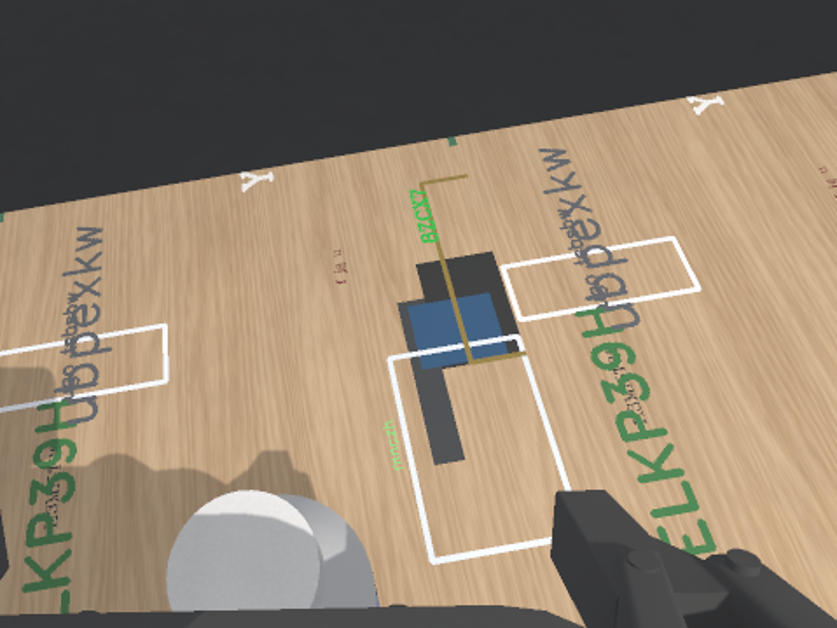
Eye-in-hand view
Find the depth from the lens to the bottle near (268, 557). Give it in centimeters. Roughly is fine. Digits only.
13
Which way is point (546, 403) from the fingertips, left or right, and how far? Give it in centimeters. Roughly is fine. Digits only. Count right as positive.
10
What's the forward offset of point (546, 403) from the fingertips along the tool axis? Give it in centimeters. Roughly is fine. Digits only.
16
